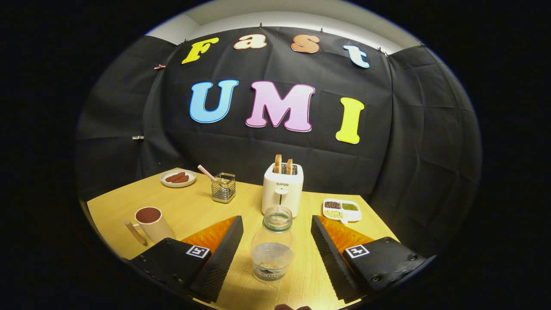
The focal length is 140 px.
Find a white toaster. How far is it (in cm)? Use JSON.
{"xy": [282, 193], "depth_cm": 38.8}
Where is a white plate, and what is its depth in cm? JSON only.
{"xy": [351, 215], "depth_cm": 43.2}
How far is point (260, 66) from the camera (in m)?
0.646
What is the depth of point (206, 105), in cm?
70.5
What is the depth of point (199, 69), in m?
0.655
